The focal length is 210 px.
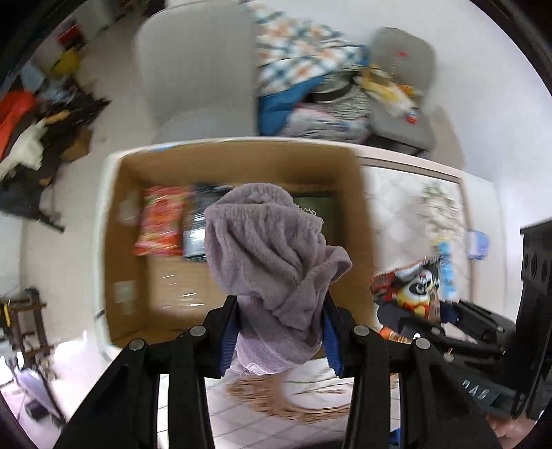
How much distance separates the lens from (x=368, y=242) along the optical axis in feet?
0.796

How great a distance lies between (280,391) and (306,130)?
92.9 centimetres

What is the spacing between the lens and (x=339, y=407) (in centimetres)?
29.7

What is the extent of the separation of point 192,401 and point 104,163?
1.573 metres

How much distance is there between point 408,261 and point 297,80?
2.238 feet

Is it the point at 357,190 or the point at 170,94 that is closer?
the point at 357,190

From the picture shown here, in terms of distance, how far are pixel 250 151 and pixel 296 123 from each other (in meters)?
0.677

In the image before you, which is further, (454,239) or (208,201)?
(454,239)

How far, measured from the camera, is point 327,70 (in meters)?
0.588

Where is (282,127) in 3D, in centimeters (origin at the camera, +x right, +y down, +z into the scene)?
(2.1, -45.8, 81.8)

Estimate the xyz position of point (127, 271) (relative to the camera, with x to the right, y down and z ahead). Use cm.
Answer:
(-21.5, 5.2, 24.6)

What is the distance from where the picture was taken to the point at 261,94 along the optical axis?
661mm

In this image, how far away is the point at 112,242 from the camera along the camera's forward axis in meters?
0.216

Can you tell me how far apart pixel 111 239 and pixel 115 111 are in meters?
1.640

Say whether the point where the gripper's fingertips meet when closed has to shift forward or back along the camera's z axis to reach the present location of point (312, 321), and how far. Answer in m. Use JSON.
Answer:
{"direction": "back", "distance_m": 0.037}

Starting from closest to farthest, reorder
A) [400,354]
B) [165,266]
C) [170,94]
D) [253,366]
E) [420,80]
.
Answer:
[400,354], [253,366], [165,266], [170,94], [420,80]

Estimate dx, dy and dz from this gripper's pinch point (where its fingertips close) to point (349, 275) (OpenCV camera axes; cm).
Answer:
(10.3, 2.2, 15.8)

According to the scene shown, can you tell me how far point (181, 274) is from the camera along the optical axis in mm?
299

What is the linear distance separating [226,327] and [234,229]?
4.0 cm

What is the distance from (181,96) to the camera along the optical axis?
55.5 centimetres

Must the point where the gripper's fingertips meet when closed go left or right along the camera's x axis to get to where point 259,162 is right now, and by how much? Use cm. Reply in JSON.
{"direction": "left", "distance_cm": 2.4}

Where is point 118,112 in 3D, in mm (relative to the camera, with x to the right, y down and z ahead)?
(-1204, -929, 1058)

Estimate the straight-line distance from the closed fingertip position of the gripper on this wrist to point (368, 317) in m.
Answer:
0.162

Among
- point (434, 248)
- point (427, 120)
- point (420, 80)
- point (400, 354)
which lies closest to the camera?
point (400, 354)

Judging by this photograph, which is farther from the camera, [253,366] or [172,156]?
[172,156]

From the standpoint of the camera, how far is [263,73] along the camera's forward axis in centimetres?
57.8

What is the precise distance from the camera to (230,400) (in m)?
0.282
